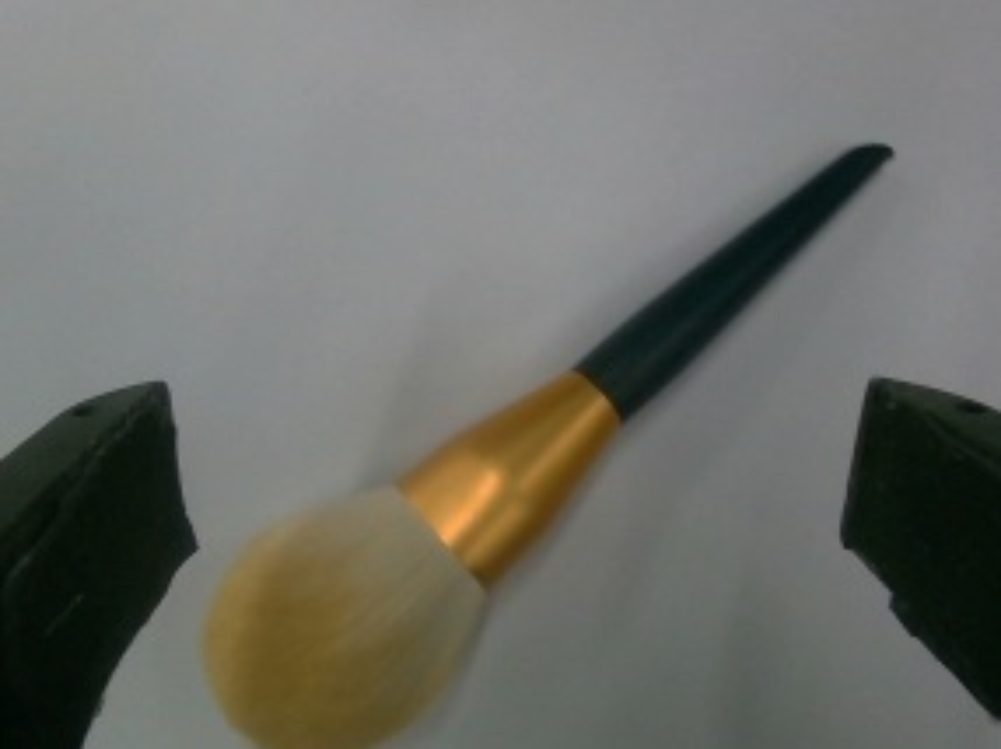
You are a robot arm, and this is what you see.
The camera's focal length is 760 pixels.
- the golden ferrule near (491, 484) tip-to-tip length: 4.4 centimeters.
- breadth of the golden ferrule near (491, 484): 2.4 centimeters.
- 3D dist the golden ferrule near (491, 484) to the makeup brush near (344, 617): 3.8 centimeters.
